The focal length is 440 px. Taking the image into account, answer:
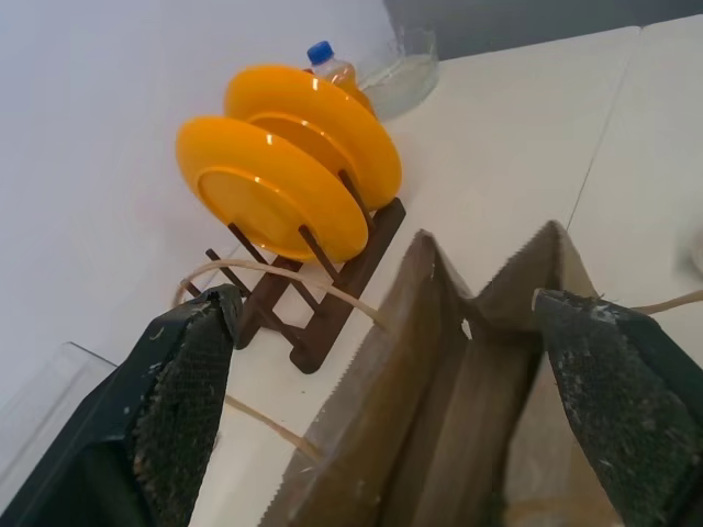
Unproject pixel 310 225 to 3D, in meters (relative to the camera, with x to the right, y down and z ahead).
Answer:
(-0.035, -0.035, 0.369)

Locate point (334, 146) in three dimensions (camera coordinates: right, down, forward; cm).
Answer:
(-1.5, -10.5, 38.0)

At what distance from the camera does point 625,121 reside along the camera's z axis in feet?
1.386

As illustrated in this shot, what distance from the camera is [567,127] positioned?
456 mm

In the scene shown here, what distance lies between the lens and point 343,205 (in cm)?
34.7

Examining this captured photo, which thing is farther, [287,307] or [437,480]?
[287,307]

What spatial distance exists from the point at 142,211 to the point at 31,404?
21.8cm

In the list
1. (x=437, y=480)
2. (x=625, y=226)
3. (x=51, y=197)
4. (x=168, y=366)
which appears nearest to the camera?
(x=168, y=366)

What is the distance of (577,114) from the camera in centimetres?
46.4

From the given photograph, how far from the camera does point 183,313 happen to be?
83 mm

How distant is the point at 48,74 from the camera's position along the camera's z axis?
1.352ft

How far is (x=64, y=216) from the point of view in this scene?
0.429m

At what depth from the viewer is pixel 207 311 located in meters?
0.085

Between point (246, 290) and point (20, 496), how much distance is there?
0.425 meters

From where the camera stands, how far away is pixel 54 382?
422 millimetres

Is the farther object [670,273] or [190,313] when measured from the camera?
[670,273]

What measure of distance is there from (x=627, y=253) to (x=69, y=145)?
20.05 inches

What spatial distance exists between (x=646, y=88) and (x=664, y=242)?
221 mm

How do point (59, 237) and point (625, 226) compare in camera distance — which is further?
point (59, 237)

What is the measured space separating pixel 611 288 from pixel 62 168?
1.632 feet

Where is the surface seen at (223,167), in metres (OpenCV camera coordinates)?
(-0.101, -0.078, 0.343)

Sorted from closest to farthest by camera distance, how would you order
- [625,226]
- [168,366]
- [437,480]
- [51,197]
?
[168,366], [437,480], [625,226], [51,197]

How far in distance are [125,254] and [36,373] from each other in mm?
143
